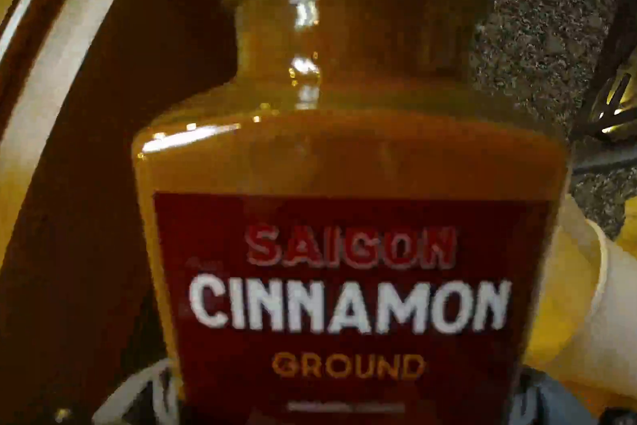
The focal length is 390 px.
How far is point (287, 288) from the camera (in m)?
0.067
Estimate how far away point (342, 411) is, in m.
0.076
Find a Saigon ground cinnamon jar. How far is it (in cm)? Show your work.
Pixel: (347, 212)
Edges: (149, 252), (568, 175)
Apparent size = sqrt((568 - 149)^2 + (252 - 175)^2) = 426 px
True size ≈ 7.4 cm
Distance = focal length * true size / apparent size = 390 * 7.4 / 426 = 6.8 cm
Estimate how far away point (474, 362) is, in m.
0.073
